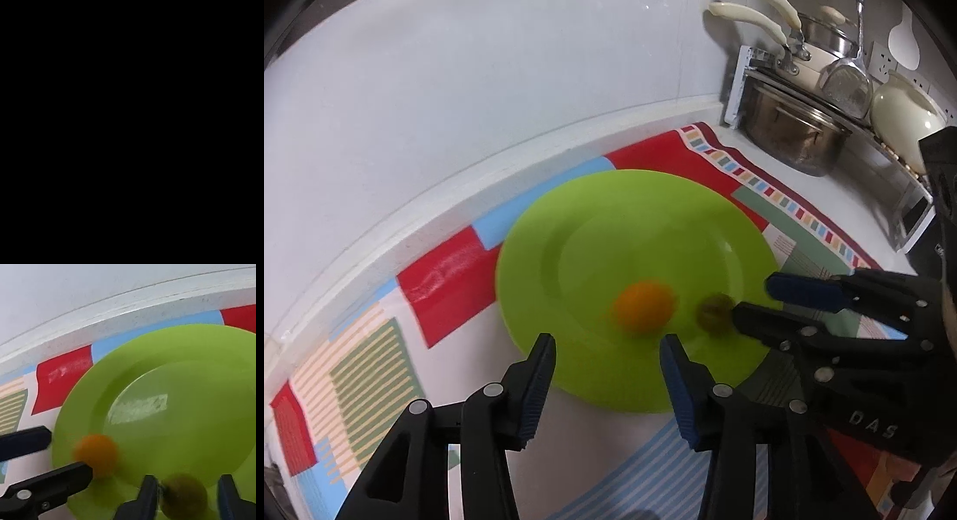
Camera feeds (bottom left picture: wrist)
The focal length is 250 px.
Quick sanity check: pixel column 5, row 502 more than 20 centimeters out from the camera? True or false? false
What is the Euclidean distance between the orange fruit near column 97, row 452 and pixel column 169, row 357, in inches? Roughly 4.8 inches in a straight line.
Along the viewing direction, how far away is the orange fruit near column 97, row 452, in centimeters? It's 15.9 centimeters away.
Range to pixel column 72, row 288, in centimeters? The camera is 26.1 centimeters from pixel column 72, row 288.
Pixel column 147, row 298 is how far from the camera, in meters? Somewhere near 0.262 meters.
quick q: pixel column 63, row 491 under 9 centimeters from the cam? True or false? false
